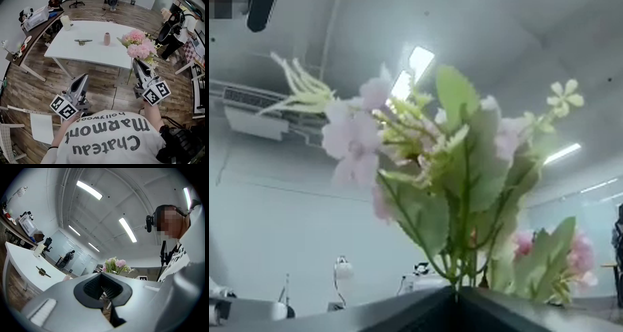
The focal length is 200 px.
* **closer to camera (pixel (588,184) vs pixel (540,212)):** pixel (588,184)
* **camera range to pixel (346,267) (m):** 1.28
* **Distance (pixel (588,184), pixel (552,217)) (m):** 1.18
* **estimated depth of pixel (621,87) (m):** 2.32
